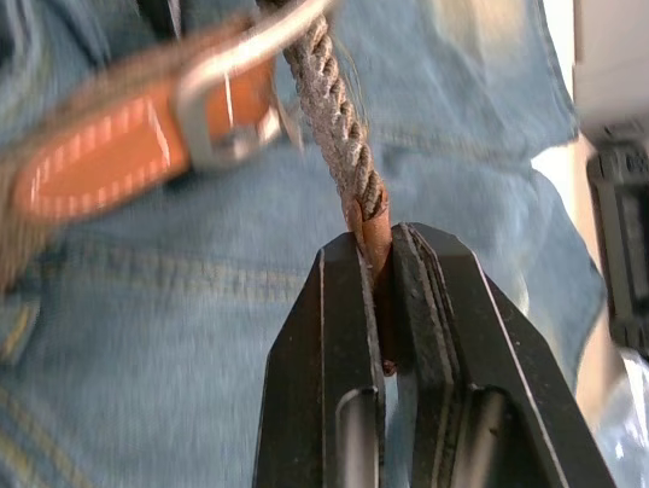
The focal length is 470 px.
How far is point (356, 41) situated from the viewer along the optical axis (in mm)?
206

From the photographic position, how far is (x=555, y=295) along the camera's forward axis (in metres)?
0.34

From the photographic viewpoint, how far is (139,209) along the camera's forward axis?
5.13 inches

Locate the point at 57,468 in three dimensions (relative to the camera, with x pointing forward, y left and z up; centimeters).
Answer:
(11.0, 6.0, -5.1)

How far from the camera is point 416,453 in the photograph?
65 millimetres

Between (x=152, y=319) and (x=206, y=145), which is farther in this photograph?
(x=152, y=319)

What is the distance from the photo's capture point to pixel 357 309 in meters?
0.07

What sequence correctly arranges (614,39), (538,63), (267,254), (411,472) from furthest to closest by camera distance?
(614,39), (538,63), (267,254), (411,472)

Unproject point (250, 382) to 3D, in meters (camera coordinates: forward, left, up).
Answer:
(0.149, 0.023, -0.043)

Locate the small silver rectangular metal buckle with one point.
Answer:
(229,85)

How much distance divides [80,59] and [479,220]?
194 mm

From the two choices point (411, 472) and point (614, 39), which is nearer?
point (411, 472)

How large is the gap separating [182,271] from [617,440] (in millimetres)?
359

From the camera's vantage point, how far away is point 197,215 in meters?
0.14

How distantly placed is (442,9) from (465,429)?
0.27 metres

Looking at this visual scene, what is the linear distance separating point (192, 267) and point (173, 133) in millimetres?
53

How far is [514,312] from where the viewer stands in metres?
0.07

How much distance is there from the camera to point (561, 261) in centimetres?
35.2
